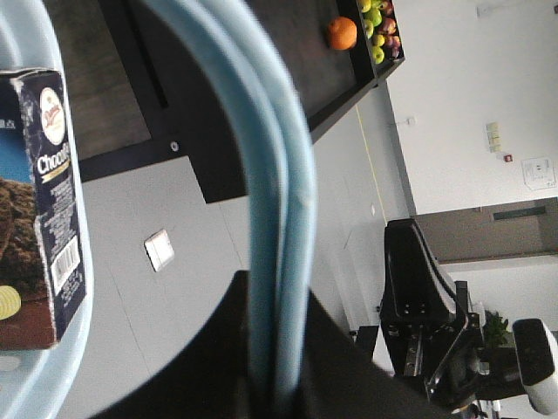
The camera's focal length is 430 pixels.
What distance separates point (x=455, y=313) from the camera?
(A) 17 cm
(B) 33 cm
B
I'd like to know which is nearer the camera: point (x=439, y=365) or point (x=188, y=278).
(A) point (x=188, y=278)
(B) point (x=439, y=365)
B
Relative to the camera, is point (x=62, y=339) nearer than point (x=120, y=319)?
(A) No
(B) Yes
B
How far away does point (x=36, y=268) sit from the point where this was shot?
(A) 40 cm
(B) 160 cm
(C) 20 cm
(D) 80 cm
C
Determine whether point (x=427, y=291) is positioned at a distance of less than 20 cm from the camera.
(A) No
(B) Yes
A
